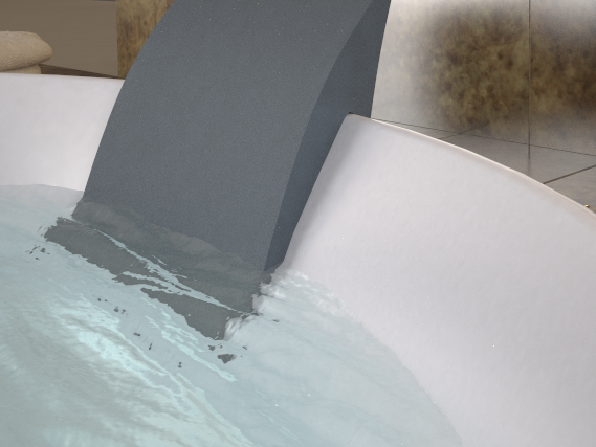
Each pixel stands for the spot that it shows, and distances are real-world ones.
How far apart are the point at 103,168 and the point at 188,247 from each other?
191 millimetres

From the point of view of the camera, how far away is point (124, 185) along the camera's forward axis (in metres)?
1.02

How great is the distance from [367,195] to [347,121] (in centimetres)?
10

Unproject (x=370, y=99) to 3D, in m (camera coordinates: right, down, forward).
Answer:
(0.07, -0.12, 0.88)

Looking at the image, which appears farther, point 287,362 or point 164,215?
point 164,215

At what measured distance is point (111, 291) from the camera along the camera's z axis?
0.78 metres

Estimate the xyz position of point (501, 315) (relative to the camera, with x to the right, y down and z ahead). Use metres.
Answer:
(0.12, 0.05, 0.56)

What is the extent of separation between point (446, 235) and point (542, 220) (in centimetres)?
10

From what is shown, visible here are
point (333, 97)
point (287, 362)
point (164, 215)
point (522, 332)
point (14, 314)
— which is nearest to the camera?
point (522, 332)

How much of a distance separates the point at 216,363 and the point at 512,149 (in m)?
1.11

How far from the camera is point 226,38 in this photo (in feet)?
3.24

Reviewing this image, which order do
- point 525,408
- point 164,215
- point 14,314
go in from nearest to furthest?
1. point 525,408
2. point 14,314
3. point 164,215

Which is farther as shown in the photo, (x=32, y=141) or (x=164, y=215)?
(x=32, y=141)

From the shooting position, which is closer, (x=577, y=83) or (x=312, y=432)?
(x=312, y=432)

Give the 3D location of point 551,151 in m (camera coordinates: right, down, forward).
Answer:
(0.46, -0.13, 1.63)

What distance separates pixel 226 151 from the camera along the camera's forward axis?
0.92m

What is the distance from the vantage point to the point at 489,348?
0.56m

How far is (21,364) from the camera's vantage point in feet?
2.15

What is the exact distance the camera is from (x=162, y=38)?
106 cm

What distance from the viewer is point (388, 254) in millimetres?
722

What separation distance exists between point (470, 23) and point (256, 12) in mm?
845

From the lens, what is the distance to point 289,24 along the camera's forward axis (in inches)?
36.6

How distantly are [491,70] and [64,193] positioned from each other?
0.93 metres
